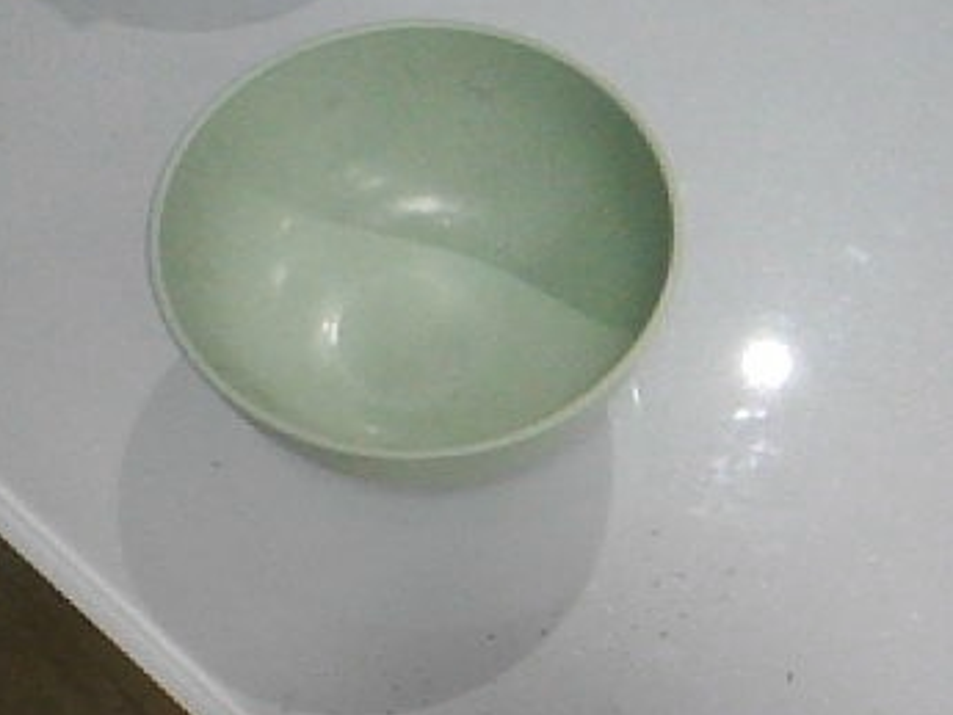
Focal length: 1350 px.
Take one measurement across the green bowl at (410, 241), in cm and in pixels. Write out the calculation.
True size ~ 12.5 cm
Edge pixels: (153, 242), (672, 242)
Size in the image = 672 - 153 = 519 px
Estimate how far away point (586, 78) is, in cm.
35.1
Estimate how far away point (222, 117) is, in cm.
35.1
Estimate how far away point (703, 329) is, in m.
0.39
